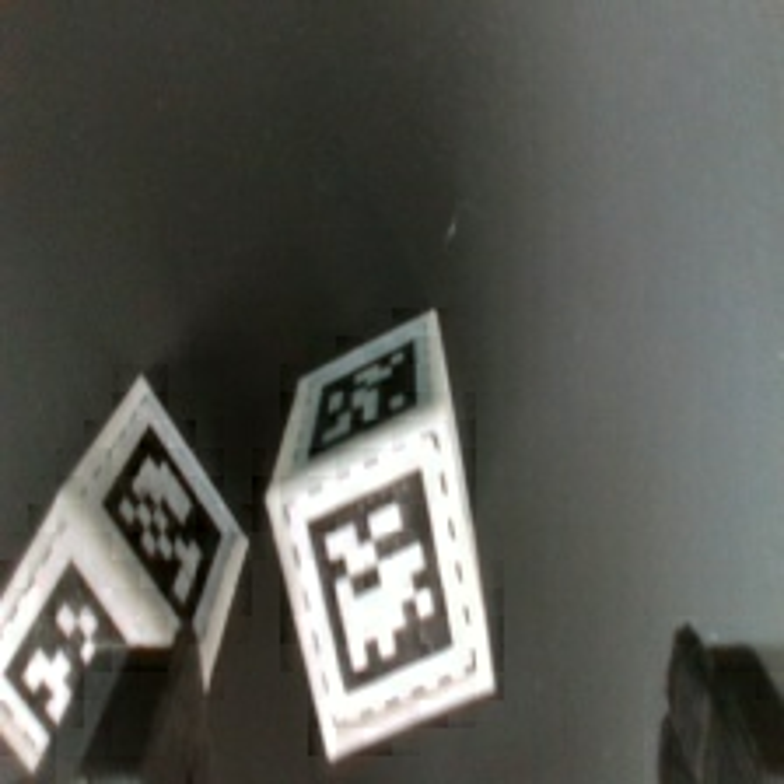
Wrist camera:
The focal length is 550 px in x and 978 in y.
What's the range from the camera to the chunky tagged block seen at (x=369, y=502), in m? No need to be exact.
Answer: Roughly 0.09 m
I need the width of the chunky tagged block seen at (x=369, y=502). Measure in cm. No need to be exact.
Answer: Roughly 3 cm
